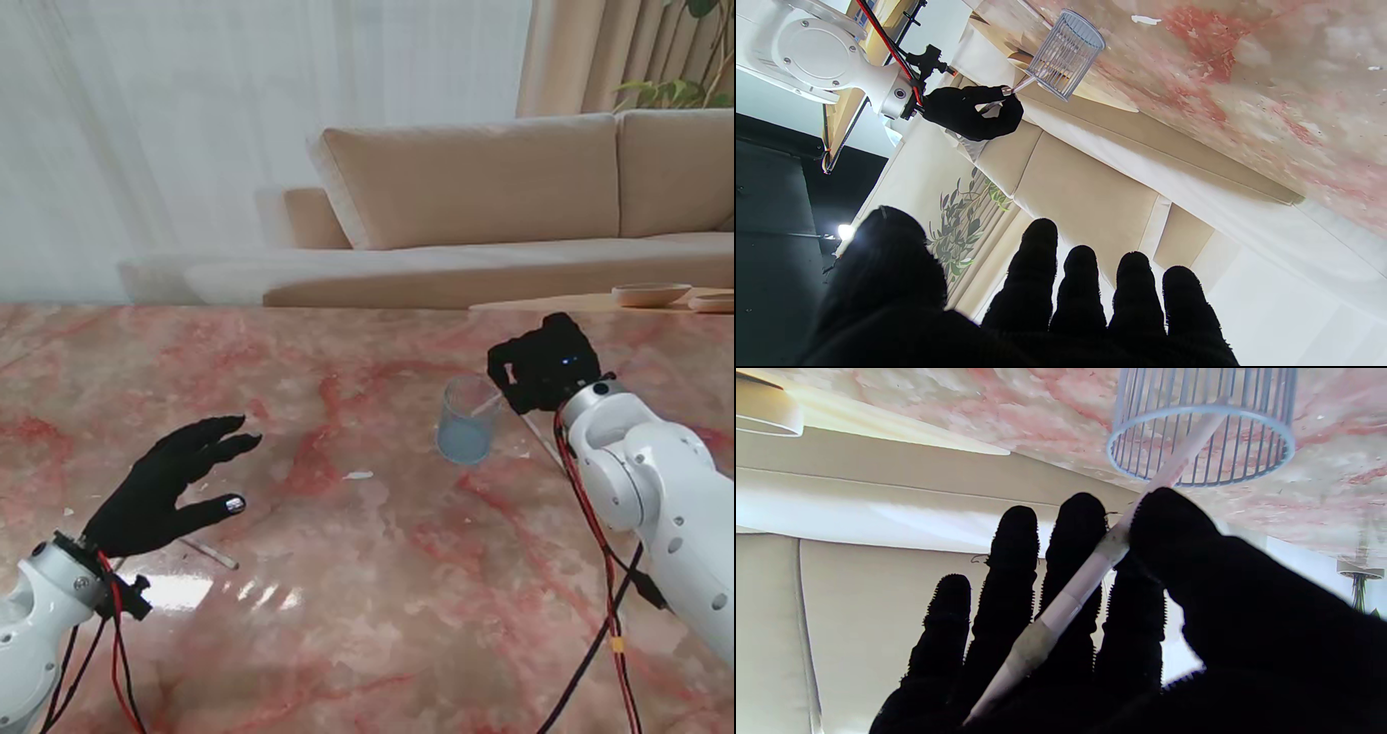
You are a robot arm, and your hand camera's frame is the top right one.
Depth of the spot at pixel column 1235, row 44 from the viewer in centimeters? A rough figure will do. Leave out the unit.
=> 23
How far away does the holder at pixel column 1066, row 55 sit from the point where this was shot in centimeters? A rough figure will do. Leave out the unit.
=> 42
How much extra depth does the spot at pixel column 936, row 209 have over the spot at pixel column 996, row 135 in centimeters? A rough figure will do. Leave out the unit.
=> 53
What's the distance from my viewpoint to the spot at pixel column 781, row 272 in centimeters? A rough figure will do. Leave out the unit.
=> 277
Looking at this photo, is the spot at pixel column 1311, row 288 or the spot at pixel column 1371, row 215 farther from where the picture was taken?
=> spot at pixel column 1311, row 288
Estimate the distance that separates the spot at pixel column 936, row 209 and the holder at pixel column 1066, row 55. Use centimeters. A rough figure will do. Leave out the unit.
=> 78
